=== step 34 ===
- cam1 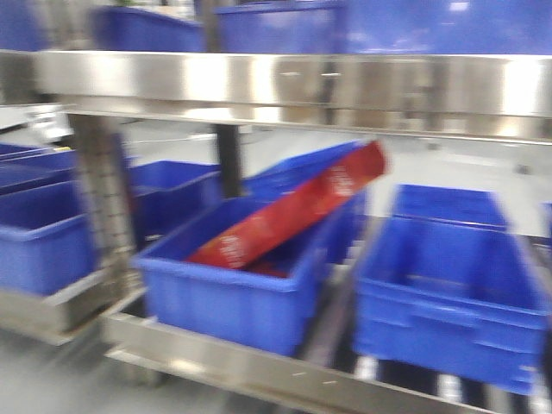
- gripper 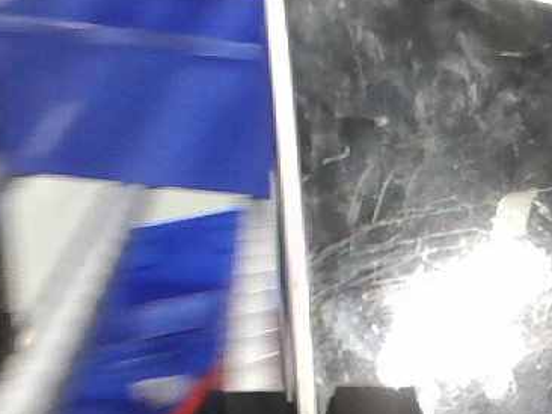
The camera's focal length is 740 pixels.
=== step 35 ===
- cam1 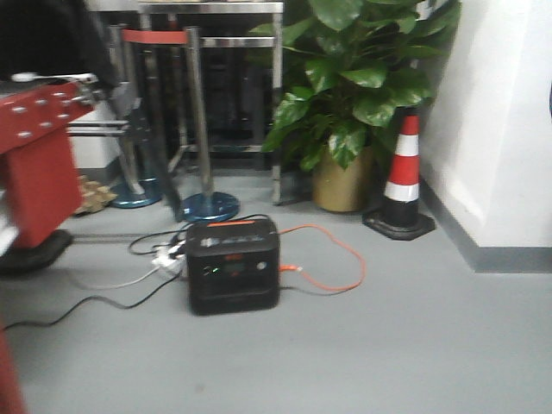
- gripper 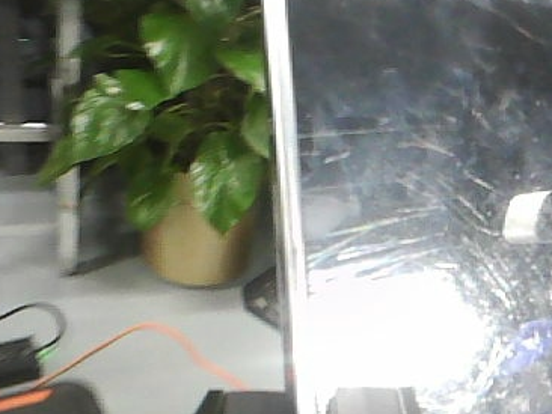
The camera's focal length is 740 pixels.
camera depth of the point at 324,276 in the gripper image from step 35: 0.169 m
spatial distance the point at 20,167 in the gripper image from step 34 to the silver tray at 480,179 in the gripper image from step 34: 0.685 m
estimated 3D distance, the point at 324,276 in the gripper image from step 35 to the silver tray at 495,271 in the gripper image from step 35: 0.051 m
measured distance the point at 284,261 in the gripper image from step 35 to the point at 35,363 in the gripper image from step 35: 1.438 m
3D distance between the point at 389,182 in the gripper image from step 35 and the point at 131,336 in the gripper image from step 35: 1.371 m
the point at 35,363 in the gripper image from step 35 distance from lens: 1.466 m
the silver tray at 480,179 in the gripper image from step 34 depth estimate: 0.212 m
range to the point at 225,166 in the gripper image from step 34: 0.795 m
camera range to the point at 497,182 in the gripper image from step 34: 0.213 m
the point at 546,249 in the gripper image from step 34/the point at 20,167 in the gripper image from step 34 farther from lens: the point at 20,167 in the gripper image from step 34
